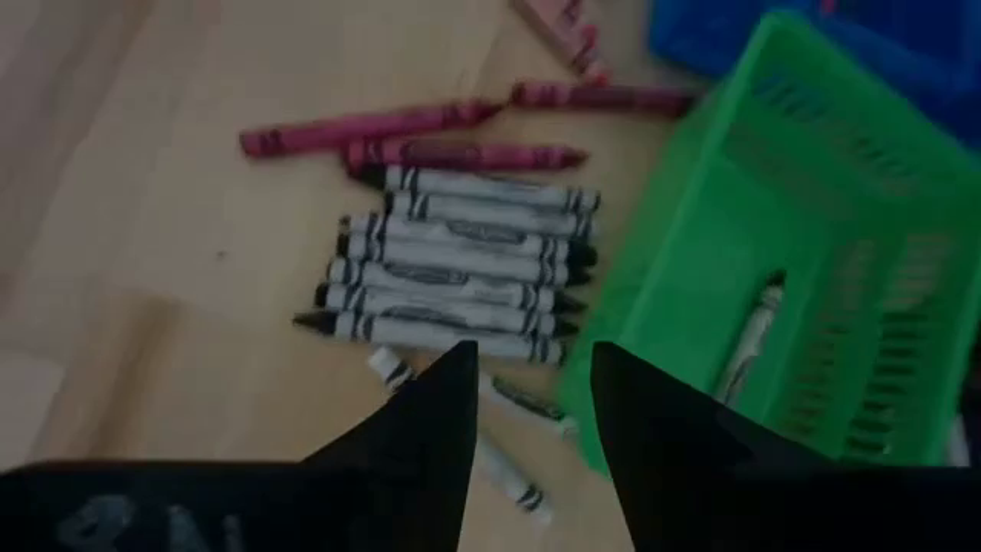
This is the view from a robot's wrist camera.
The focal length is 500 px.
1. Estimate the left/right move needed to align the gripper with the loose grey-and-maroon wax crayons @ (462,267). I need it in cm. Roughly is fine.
Left by 2 cm
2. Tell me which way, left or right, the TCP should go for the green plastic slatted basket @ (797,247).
Right
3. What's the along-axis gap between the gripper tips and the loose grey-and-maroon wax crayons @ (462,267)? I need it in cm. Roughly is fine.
7 cm
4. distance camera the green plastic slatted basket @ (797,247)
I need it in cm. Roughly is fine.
21 cm
